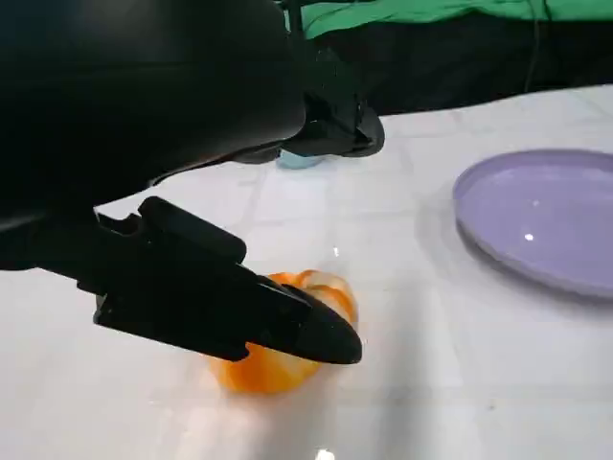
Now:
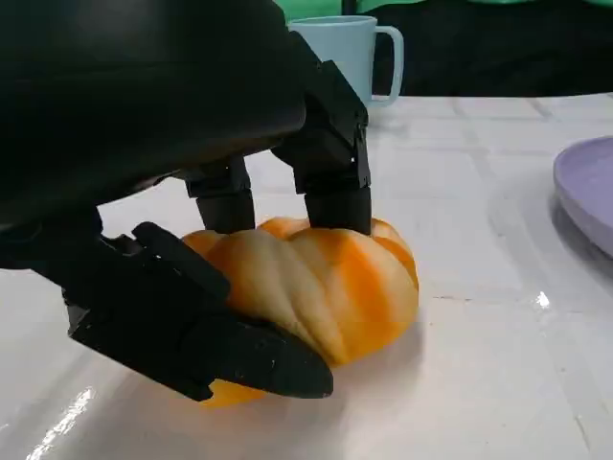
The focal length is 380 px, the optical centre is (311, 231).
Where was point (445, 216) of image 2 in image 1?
[385, 230]
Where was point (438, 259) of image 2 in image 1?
[380, 264]
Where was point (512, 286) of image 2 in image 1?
[425, 277]
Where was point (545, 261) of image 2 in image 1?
[447, 256]
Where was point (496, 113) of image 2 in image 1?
[425, 128]
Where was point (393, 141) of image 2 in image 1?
[346, 167]
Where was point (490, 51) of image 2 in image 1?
[422, 61]
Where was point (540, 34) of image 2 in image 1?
[460, 45]
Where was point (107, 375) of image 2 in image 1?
[191, 368]
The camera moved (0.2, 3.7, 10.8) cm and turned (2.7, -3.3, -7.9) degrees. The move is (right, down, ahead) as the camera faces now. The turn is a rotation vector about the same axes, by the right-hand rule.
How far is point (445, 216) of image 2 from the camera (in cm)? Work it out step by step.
Same point in image 1: (385, 230)
Lens distortion: small
With the camera's turn undone = (385, 230) rotated by (-2.7, 3.3, 7.9) degrees = (406, 260)
Parallax in y = 260 − 216 = 44 px
Pixels from centre = 260 − 231 = 29 px
Depth = (focal length × move down − pixels from centre × move ahead) / parallax = (380 × 3.7 − 29 × 10.8) / 44 = (1406 − 313.2) / 44 = 1092.8 / 44 = 24.8 cm
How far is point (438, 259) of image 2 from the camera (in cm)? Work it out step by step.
Same point in image 1: (380, 264)
Lens distortion: small
With the camera's turn undone = (380, 264) rotated by (-2.7, 3.3, 7.9) degrees = (397, 293)
Parallax in x = 397 − 438 = -41 px
Pixels from centre = 397 − 311 = 86 px
Depth = (focal length × move right − pixels from centre × move ahead) / parallax = (380 × 0.2 − 86 × 10.8) / (-41) = (76 − 928.8) / (-41) = -852.8 / (-41) = 20.8 cm
